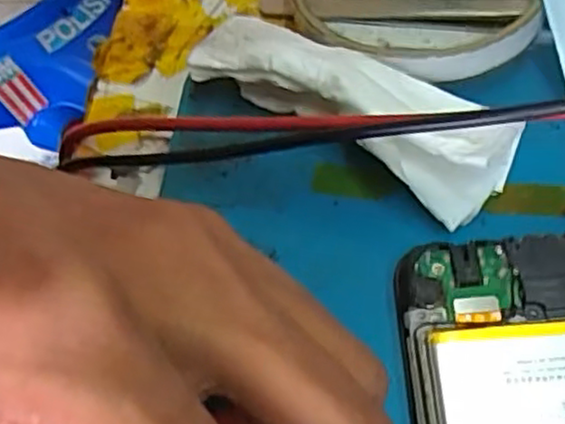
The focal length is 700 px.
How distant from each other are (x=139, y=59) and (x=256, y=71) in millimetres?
53

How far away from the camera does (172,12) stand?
23.7cm

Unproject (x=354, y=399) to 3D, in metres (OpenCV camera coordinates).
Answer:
(0.012, 0.031, 0.115)

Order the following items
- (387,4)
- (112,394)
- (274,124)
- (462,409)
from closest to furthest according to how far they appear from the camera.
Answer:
(112,394) → (462,409) → (274,124) → (387,4)

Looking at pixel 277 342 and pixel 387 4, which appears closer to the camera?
pixel 277 342

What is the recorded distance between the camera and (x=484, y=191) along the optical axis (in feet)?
0.583

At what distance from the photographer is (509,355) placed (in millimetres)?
149

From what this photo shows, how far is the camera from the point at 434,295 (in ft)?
0.525

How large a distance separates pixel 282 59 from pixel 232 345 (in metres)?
0.095

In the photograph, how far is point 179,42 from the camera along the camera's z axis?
0.740 ft

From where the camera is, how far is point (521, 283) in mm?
160

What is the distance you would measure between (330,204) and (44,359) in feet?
0.343

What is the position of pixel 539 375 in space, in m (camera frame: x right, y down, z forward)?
(0.056, 0.036, 0.146)

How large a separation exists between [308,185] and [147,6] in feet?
0.312

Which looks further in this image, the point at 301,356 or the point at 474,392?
the point at 474,392

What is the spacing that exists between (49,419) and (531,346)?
0.101 m

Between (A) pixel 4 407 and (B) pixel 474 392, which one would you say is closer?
(A) pixel 4 407

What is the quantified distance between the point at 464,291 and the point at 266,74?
0.077 m

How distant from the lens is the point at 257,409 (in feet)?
0.376

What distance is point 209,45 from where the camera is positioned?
0.196 meters

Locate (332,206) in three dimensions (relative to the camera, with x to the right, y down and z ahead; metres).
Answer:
(0.014, -0.002, 0.186)

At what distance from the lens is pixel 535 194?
7.13 inches

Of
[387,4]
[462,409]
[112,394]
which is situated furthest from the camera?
[387,4]
